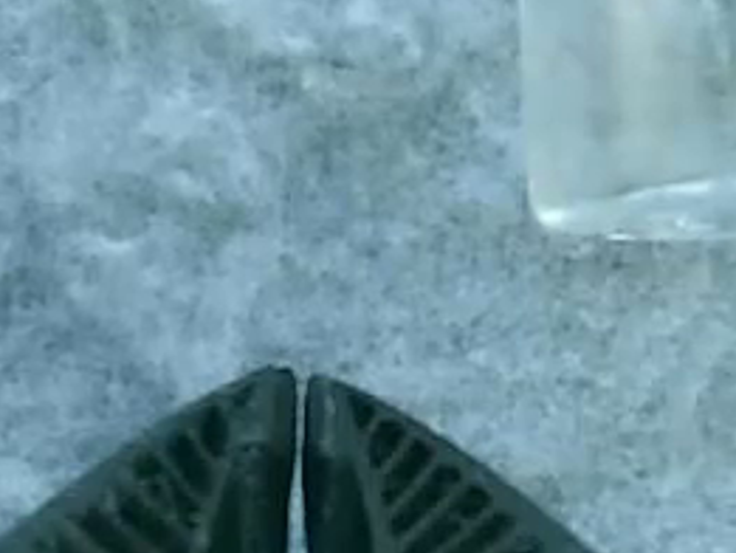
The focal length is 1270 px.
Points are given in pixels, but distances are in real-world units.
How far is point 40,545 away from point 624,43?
0.264 feet

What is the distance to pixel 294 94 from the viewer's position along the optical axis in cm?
14.1

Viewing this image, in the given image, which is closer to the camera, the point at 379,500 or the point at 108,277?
the point at 379,500

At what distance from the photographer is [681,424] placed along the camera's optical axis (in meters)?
0.137

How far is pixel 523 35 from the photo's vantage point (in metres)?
0.140

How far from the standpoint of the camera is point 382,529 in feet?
0.349

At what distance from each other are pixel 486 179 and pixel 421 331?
18mm

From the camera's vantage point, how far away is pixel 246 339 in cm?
14.0

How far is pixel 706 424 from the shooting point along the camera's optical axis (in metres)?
0.136

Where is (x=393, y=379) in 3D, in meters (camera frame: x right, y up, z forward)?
(0.003, -0.011, 0.139)

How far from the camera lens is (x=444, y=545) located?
0.341 ft

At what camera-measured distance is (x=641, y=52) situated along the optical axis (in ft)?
0.456

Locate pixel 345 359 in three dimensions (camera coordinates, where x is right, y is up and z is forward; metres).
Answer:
(-0.002, -0.009, 0.139)

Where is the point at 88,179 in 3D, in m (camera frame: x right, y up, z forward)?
(-0.031, 0.011, 0.142)

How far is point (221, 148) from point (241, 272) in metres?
0.014

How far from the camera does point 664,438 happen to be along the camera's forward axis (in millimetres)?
137

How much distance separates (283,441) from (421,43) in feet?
0.157

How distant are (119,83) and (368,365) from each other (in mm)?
42

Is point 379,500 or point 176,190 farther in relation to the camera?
point 176,190

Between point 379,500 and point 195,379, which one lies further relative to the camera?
point 195,379
